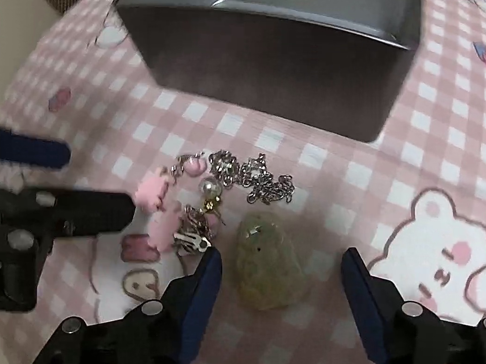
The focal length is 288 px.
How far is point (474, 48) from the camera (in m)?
0.17
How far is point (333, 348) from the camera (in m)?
0.11
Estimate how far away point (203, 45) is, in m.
0.12
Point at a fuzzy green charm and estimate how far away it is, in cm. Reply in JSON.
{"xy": [269, 266], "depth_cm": 12.3}
